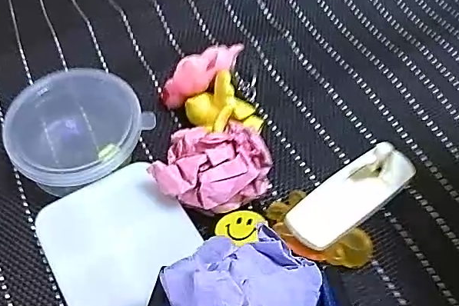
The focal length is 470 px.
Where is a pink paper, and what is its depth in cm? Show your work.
Pixel: (215, 172)
Opposite edges: (153, 179), (271, 160)
Size in the image = sqrt((271 - 153)^2 + (179 - 160)^2) = 120 px
Physical size: about 4.5 cm
Depth = focal length * physical size / size in the image = 470 * 4.5 / 120 = 17.6 cm
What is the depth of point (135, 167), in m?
0.188
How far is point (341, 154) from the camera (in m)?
0.224
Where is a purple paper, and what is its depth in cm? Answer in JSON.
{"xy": [228, 294], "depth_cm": 10.0}
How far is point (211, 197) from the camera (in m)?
0.171
